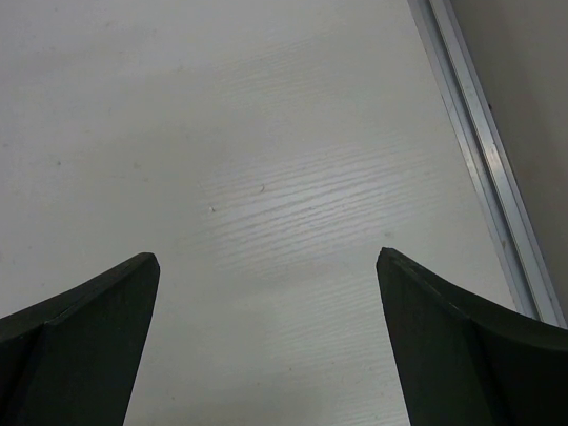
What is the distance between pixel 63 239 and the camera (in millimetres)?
298

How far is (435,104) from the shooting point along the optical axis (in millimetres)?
295

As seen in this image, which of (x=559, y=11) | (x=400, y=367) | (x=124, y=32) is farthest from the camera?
(x=124, y=32)

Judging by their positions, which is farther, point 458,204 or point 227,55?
point 227,55

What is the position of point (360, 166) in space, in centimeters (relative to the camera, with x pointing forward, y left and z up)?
(29.1, -5.3, 3.2)

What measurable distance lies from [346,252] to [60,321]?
215mm

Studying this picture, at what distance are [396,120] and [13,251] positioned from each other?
29.2cm

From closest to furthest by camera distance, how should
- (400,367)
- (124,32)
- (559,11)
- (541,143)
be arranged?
(400,367)
(559,11)
(541,143)
(124,32)

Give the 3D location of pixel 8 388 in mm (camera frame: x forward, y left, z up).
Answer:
(69, 46, -30)

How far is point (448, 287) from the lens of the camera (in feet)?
0.335

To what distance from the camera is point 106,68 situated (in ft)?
1.046

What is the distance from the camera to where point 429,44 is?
12.33 inches

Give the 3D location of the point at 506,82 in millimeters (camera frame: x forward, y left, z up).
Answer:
(311, -168, 99)

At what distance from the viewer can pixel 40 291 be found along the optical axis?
29.2 cm

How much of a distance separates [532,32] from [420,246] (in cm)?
16.4

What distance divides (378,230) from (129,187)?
17.9 cm

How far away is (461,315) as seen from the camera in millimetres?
85

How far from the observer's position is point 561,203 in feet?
0.942

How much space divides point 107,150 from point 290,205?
0.469 ft

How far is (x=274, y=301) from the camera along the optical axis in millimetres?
280

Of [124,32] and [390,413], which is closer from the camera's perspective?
[390,413]

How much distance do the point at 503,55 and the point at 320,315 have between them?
234 mm

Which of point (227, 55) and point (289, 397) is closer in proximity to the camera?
point (289, 397)
